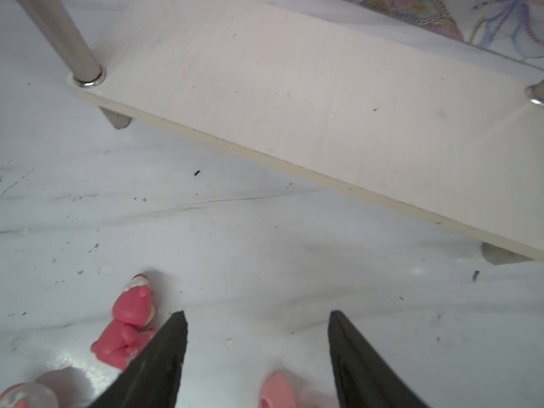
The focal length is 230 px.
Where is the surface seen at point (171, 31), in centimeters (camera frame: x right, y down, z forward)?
(-11.4, -18.4, 24.2)

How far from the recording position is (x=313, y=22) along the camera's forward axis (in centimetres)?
27.3

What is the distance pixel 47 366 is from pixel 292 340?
8.40 inches

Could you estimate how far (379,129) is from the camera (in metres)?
0.230

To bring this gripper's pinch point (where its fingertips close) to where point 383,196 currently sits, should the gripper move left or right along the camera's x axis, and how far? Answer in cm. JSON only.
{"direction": "right", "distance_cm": 10.5}

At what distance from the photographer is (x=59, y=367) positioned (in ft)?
0.621

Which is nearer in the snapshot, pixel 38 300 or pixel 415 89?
pixel 38 300

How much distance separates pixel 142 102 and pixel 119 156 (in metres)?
0.083

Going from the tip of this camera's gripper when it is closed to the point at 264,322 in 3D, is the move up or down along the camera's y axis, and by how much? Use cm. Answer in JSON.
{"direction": "down", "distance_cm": 5.9}

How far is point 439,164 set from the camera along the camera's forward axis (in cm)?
22.5

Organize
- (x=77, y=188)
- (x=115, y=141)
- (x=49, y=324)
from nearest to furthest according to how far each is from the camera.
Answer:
1. (x=49, y=324)
2. (x=77, y=188)
3. (x=115, y=141)

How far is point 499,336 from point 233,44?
0.392 metres

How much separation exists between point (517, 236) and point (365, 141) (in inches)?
5.65

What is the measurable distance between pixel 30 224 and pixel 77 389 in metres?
0.157

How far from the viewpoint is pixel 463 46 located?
398 mm

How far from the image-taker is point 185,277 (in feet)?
0.737

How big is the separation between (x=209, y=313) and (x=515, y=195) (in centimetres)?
29.8

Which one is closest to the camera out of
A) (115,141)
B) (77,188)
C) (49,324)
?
(49,324)

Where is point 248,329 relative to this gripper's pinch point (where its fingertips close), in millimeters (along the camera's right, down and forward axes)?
(-15, 64, 122)

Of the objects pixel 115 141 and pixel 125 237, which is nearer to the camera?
pixel 125 237

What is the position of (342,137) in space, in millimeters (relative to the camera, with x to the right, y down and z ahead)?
(67, -60, 222)

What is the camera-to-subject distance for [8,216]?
0.716 feet

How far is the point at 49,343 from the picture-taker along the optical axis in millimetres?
192

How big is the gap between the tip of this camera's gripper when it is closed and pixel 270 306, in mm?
139

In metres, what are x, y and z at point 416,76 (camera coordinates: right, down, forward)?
(0.160, -0.134, 0.262)

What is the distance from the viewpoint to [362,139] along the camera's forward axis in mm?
224

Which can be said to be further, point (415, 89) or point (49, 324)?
point (415, 89)
